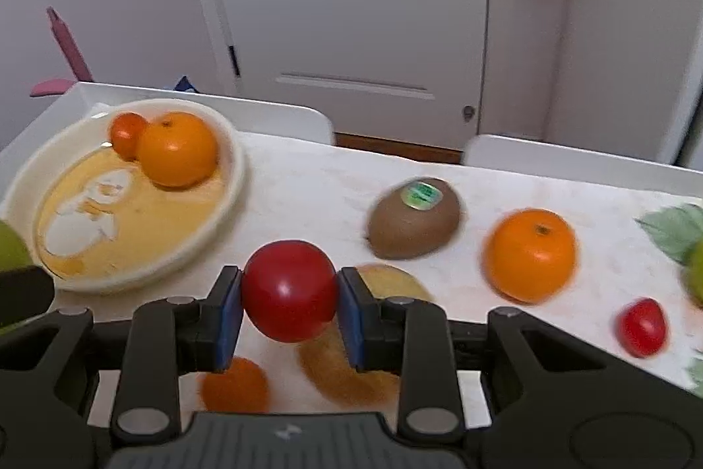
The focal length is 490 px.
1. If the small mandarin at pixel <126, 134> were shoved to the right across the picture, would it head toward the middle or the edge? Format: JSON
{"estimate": "the middle"}
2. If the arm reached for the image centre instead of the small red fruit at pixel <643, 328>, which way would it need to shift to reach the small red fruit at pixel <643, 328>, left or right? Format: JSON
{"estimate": "right"}
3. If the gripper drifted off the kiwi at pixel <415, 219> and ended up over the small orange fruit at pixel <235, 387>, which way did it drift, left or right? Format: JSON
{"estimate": "left"}
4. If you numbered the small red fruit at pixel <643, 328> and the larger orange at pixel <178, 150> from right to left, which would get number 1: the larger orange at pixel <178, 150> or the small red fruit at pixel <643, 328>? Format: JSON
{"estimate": "the small red fruit"}
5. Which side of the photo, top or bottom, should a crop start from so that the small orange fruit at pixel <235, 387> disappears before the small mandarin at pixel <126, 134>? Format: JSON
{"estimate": "bottom"}
